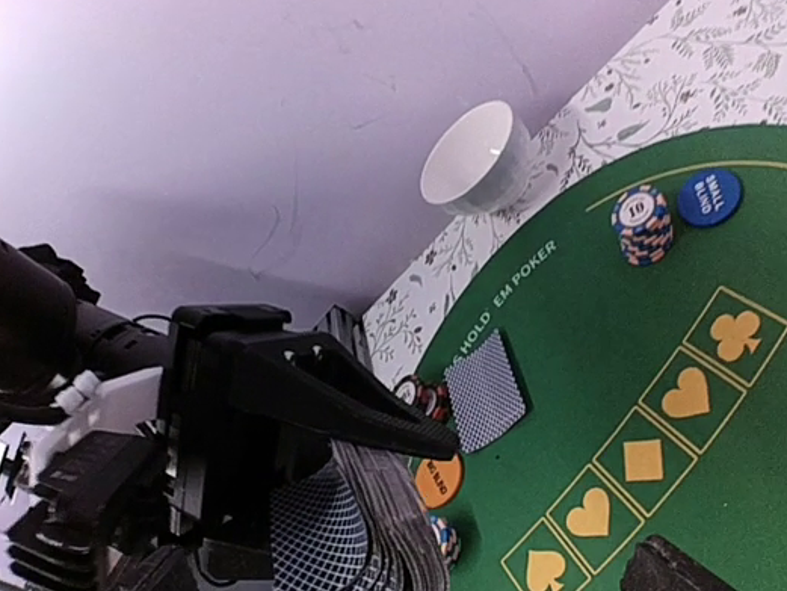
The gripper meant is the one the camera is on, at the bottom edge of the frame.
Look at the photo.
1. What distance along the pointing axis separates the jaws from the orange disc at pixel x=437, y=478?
Around 0.230 metres.
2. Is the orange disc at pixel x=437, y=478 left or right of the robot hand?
Right.
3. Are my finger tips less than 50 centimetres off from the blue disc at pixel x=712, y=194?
Yes.
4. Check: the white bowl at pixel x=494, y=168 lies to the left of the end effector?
No.
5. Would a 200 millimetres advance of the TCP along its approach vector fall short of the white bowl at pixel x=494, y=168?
Yes.
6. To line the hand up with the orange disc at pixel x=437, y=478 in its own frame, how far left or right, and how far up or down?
Right 0.025 metres, down 0.191 metres.
